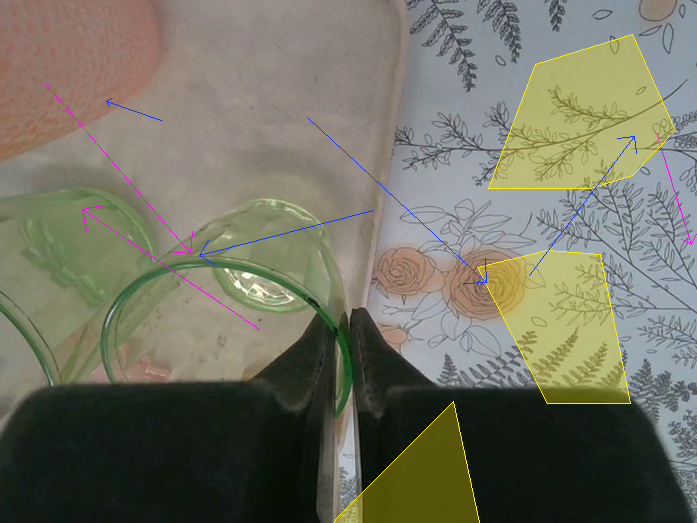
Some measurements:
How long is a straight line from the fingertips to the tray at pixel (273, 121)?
3.5 inches.
